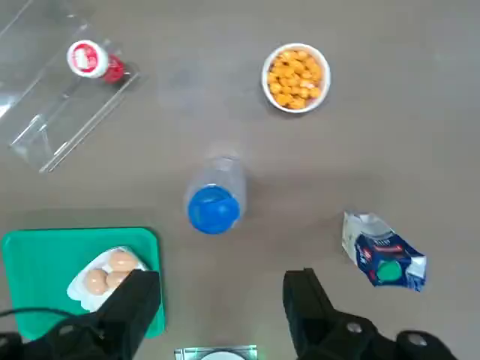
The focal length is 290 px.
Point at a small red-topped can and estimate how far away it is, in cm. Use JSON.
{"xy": [87, 59], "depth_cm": 45.6}
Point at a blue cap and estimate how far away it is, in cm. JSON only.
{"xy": [214, 210], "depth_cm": 36.3}
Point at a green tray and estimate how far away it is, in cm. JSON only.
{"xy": [42, 259], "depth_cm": 63.8}
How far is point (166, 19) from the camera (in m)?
0.547
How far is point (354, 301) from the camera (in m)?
0.666
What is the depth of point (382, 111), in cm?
58.1
